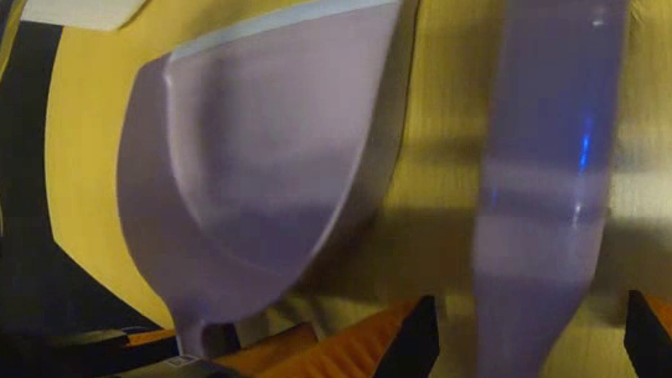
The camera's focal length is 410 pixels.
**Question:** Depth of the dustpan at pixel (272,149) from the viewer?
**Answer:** 20.6 centimeters.

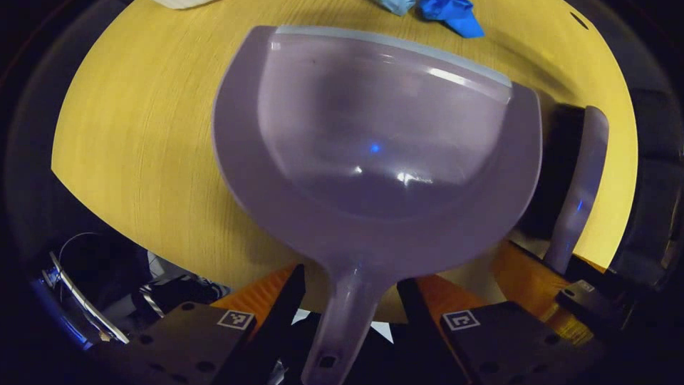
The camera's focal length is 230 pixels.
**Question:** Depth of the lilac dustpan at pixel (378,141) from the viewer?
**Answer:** 14.1 centimeters.

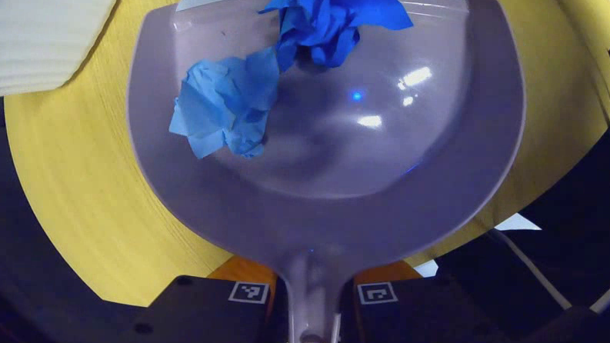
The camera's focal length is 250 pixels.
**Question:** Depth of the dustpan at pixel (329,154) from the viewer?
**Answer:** 13.6 centimeters.

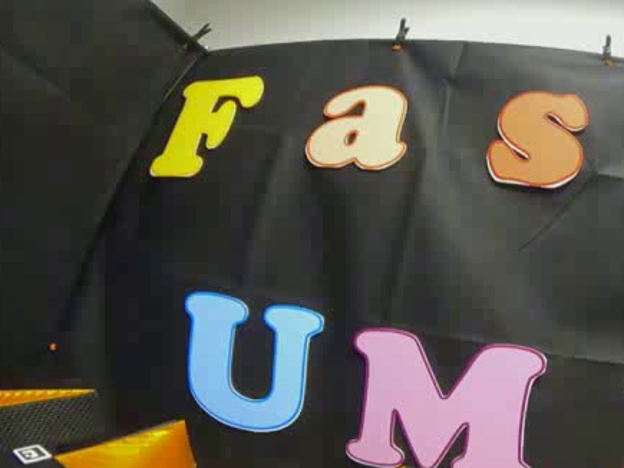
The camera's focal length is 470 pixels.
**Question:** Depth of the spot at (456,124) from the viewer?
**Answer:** 85.9 centimeters.

